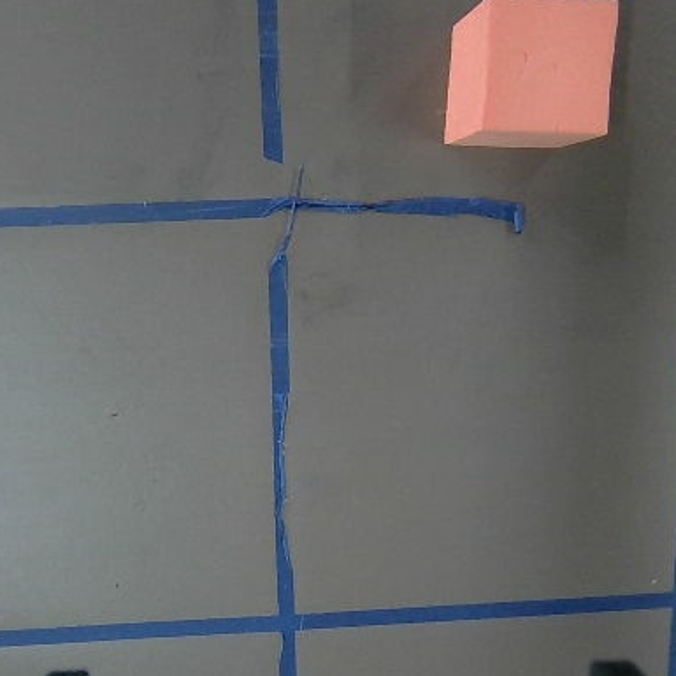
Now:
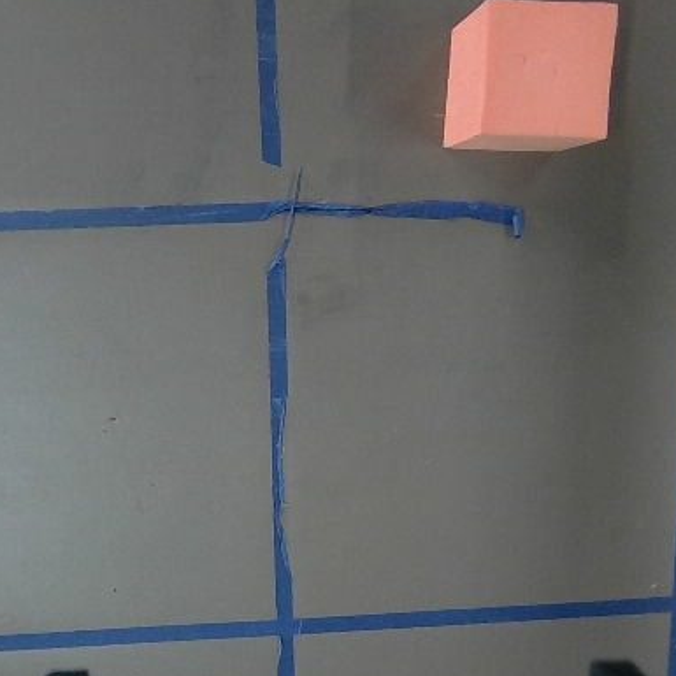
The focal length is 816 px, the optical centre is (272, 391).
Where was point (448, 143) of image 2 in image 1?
[449, 139]
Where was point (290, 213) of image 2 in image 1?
[291, 209]
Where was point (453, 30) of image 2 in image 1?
[454, 27]
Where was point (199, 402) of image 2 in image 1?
[201, 399]
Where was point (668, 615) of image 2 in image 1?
[668, 611]
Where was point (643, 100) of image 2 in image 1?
[643, 97]
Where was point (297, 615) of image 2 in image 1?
[299, 611]
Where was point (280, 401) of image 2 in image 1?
[281, 397]
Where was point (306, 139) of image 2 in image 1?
[307, 136]
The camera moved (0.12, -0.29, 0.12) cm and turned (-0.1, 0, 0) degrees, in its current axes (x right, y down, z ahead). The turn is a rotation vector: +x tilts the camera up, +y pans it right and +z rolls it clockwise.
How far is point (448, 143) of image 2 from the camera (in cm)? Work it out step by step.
Same point in image 1: (449, 139)
Lens distortion: small
With the camera's turn undone = (449, 139) rotated by (0.1, 0, 0) degrees = (449, 137)
Shift in y = 137 - 143 = -6 px, too small to triangulate
Depth by eye ≈ 42.6 cm
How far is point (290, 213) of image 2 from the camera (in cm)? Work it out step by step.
Same point in image 1: (291, 209)
Lens distortion: small
With the camera's turn undone = (291, 209) rotated by (0.1, 0, 0) degrees = (291, 208)
Shift in y = 208 - 213 = -5 px, too small to triangulate
Depth by eye ≈ 43.5 cm
